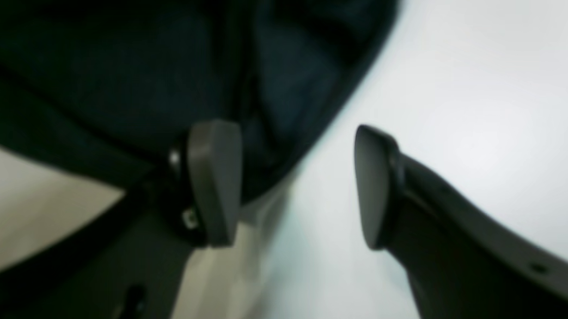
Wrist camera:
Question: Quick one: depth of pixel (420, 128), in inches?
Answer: It's roughly 5.7 inches from the lens.

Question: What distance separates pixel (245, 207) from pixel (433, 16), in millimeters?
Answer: 133 millimeters or so.

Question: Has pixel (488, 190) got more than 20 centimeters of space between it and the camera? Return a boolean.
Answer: False

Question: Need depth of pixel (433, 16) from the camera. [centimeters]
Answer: Estimated at 14.7 centimeters.

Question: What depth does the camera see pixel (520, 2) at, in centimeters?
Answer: Around 15.0 centimeters.

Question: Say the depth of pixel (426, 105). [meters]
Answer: The depth is 0.146 meters.

